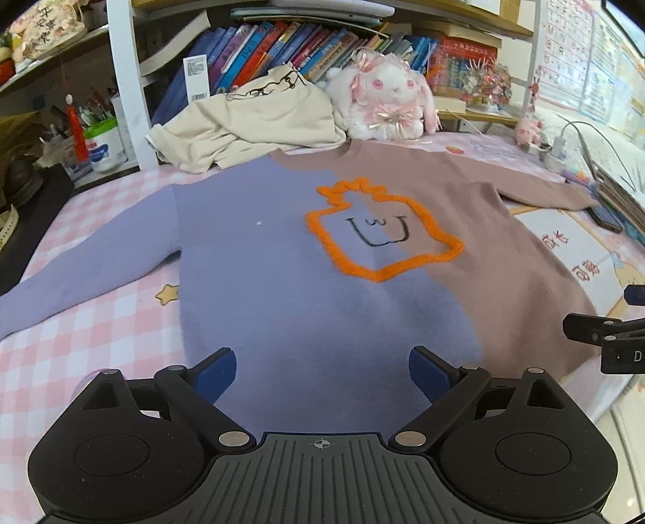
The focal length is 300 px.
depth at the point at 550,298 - 9.0 inches
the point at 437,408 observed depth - 2.8 inches
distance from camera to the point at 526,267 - 10.3 inches
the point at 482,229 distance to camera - 12.1 inches
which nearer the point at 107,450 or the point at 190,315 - The point at 107,450
